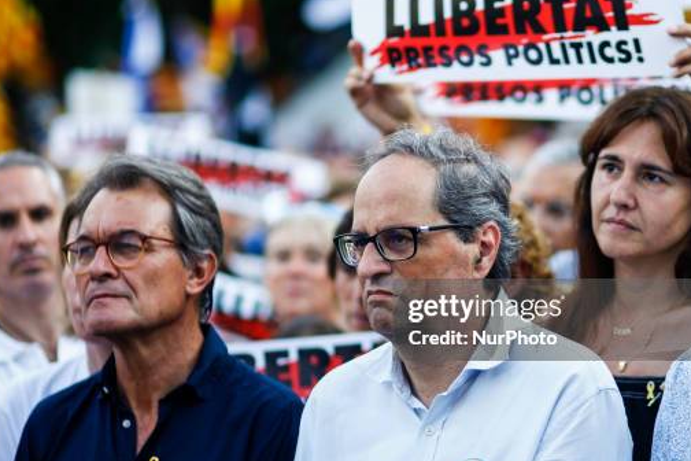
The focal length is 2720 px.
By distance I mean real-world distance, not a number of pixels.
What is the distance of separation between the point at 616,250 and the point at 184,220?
1269 mm

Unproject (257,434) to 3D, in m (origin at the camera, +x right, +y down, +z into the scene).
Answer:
(-0.24, 0.56, 7.47)

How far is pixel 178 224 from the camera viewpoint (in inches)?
314

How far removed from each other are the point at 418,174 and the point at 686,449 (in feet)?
3.76

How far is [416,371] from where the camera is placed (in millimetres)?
6875

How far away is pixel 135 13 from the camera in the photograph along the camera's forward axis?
144ft

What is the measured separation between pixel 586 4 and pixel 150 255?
1.98 meters

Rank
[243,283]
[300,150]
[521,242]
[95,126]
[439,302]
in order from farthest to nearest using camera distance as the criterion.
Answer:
[300,150], [95,126], [243,283], [521,242], [439,302]

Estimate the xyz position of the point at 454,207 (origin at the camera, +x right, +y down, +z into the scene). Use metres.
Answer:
(0.28, -0.06, 6.95)

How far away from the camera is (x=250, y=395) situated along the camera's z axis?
764 centimetres

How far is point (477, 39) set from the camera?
9343 millimetres

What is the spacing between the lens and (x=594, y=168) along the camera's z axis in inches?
330

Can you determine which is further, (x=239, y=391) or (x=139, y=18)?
(x=139, y=18)

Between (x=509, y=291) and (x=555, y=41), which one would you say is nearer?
(x=509, y=291)

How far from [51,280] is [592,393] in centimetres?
481

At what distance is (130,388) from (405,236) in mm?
1319

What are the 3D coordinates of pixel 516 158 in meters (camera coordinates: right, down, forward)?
(1.64, -0.69, 26.17)

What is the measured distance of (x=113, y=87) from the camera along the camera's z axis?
3188cm

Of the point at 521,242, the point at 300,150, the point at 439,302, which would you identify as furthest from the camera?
the point at 300,150

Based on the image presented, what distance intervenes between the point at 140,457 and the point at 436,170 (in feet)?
3.87

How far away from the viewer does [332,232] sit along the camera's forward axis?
513 inches

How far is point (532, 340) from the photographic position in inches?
267

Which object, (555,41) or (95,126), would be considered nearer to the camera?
(555,41)
